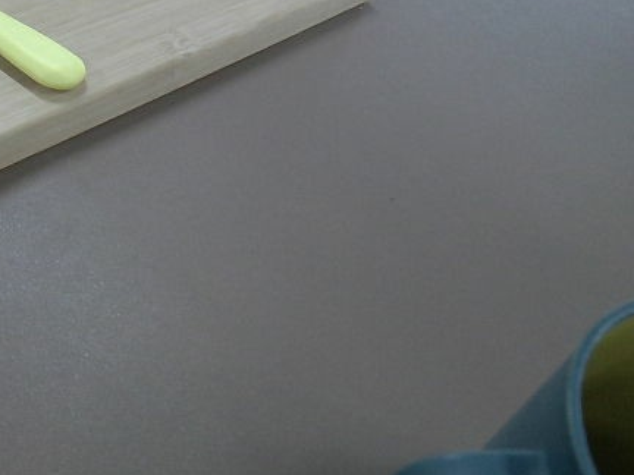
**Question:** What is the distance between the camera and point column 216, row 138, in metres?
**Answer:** 0.299 m

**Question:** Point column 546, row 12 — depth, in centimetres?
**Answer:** 45.1 cm

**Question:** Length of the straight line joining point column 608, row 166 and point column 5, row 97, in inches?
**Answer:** 11.1 in

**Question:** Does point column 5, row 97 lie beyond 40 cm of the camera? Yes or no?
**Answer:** no

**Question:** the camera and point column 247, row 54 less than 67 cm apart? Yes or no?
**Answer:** yes

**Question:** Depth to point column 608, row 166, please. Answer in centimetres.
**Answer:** 35.5 cm

